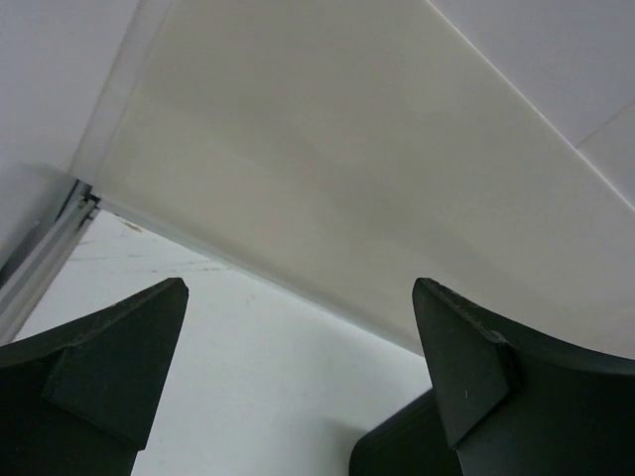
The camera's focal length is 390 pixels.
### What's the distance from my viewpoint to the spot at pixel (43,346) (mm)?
77 millimeters

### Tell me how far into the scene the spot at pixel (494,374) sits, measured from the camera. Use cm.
8.6 centimeters

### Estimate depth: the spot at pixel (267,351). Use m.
0.666 meters

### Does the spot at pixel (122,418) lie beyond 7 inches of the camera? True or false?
false

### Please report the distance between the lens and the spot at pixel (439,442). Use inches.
18.3 inches

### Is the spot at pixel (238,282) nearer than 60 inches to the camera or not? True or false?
true

